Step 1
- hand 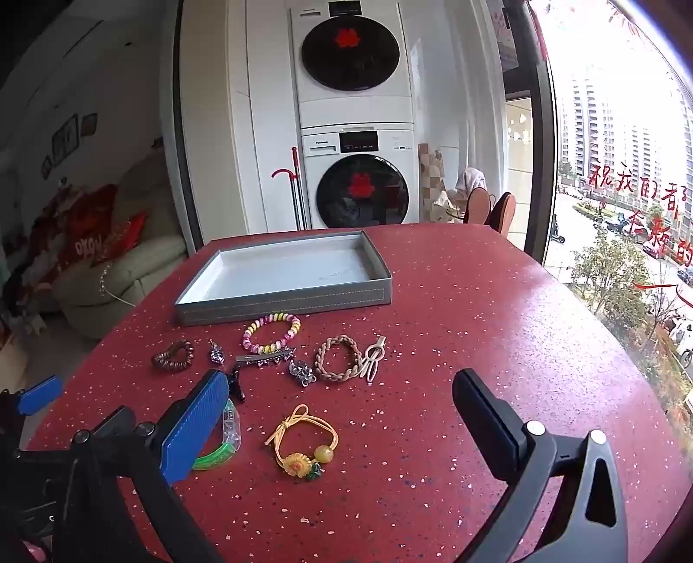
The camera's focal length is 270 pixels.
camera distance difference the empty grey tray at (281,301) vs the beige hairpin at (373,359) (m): 0.071
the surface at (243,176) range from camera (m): 1.109
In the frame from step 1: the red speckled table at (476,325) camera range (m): 0.284
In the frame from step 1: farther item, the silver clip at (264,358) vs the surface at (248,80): surface at (248,80)
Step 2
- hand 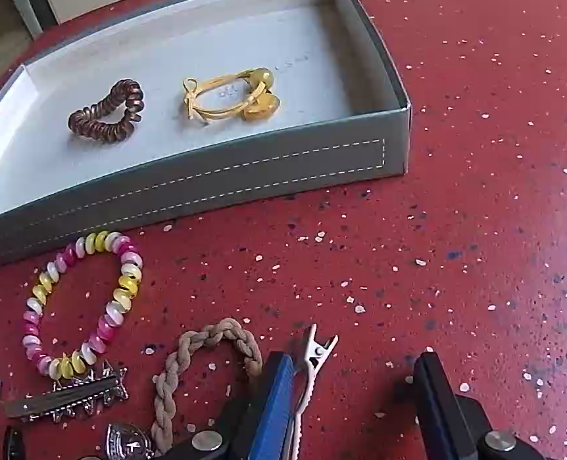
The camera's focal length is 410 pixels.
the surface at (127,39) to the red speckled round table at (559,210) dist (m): 0.337
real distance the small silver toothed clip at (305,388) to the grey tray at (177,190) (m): 0.095
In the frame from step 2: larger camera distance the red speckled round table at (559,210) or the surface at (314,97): surface at (314,97)
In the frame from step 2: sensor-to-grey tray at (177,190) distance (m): 0.167
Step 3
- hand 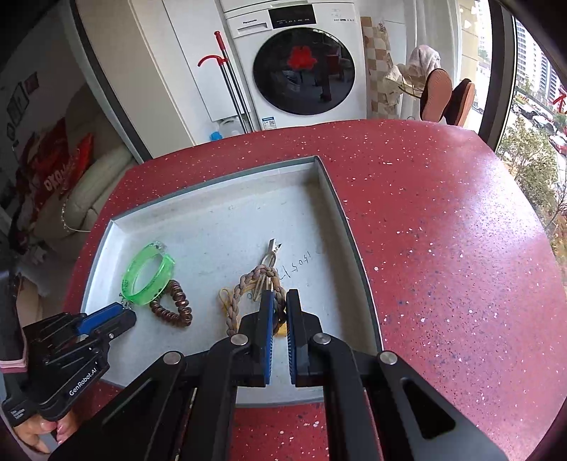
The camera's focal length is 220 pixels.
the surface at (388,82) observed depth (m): 0.632
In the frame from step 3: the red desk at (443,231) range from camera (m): 0.172
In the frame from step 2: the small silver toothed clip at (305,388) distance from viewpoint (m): 0.125
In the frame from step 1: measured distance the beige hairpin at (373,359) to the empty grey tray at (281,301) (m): 0.136
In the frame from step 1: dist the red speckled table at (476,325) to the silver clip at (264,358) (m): 0.241
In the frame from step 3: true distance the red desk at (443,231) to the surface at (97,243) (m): 0.500
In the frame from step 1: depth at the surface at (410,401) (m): 0.207
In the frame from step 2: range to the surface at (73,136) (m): 0.245
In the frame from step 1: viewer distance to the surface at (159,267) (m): 1.044
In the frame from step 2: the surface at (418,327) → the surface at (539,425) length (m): 0.055
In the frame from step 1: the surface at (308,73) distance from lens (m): 1.014
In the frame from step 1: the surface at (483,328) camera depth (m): 0.278
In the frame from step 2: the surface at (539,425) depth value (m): 0.100
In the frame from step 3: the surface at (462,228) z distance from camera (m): 0.167
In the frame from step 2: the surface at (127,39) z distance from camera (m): 0.303
